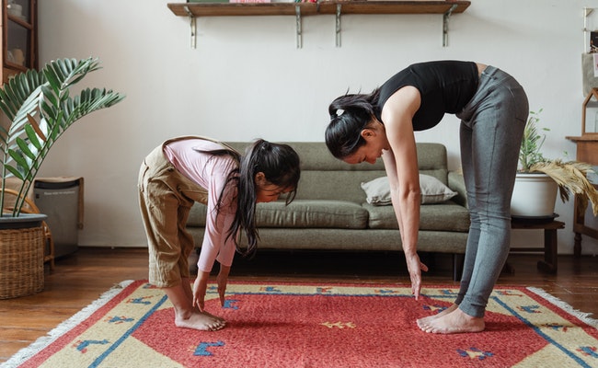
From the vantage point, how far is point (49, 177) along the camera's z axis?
332 centimetres

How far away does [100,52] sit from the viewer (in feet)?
10.8

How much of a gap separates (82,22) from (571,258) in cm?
353

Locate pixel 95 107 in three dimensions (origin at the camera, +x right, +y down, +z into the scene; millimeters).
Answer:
(-918, -346, 2213)

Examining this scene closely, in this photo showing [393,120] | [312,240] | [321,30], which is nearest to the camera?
[393,120]

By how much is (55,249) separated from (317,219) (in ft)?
5.12

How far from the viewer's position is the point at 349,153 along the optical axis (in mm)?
1526

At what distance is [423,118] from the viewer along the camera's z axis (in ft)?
5.05

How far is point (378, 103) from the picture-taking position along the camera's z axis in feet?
5.03

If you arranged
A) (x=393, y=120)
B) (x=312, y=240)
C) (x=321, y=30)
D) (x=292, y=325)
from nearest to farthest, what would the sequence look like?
1. (x=393, y=120)
2. (x=292, y=325)
3. (x=312, y=240)
4. (x=321, y=30)

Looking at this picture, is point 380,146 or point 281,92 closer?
point 380,146

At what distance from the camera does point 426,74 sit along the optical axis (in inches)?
60.2

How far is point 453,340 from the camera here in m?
1.59

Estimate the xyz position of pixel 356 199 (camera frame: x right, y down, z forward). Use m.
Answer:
(0.35, 0.09, 2.95)

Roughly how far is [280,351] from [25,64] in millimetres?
2662

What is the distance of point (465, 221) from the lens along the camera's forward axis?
243 centimetres

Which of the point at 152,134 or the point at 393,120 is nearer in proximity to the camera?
the point at 393,120

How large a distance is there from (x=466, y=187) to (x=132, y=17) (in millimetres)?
2529

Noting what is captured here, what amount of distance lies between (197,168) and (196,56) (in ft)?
6.16

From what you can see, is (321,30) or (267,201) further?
(321,30)

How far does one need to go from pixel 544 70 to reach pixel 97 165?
301cm

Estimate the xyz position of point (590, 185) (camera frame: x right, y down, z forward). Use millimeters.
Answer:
(1514, 7, 2555)

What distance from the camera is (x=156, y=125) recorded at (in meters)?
3.29
